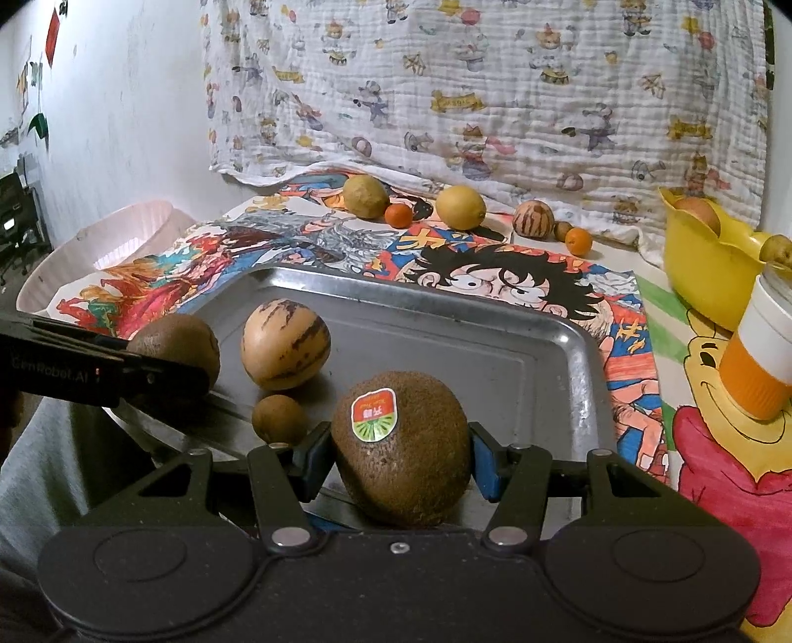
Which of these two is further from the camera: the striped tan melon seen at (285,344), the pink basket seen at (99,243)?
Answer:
pink basket
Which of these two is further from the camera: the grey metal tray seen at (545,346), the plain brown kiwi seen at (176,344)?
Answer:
grey metal tray
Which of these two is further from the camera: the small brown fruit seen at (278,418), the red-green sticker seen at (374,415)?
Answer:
small brown fruit
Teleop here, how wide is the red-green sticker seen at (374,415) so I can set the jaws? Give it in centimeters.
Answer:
1.6
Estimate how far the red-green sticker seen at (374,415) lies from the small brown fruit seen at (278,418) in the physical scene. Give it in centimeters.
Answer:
7.4
